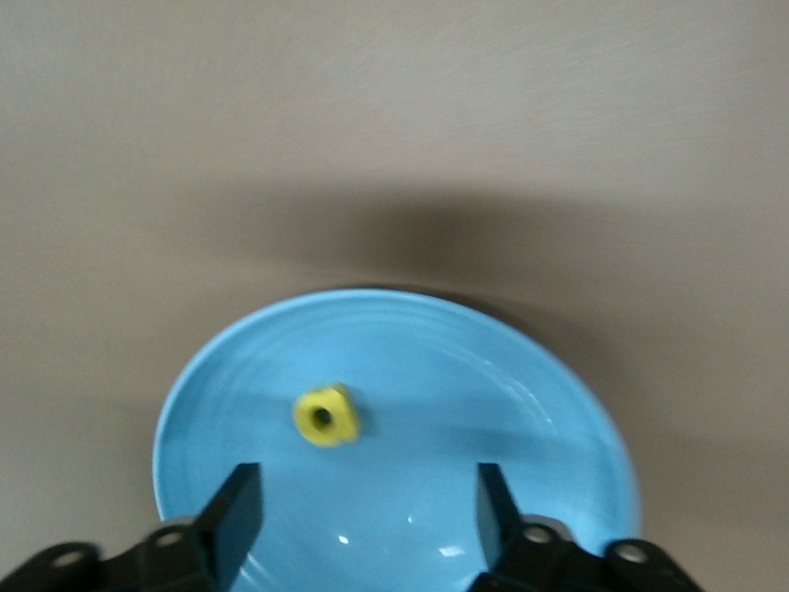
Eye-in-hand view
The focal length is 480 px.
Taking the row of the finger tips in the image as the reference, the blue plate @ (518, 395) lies above it.
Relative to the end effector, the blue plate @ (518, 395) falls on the right.
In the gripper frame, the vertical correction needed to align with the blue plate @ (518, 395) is 0.9 in up.
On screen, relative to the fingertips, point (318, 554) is lower.
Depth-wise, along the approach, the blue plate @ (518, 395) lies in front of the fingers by 1.0 in.
